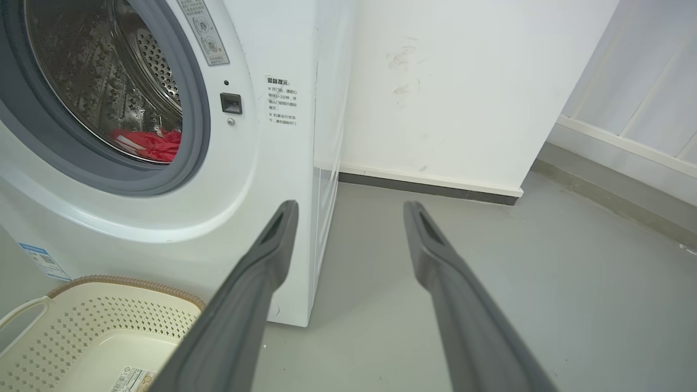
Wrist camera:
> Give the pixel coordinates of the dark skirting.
(430, 188)
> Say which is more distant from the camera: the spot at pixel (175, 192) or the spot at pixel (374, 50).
spot at pixel (374, 50)
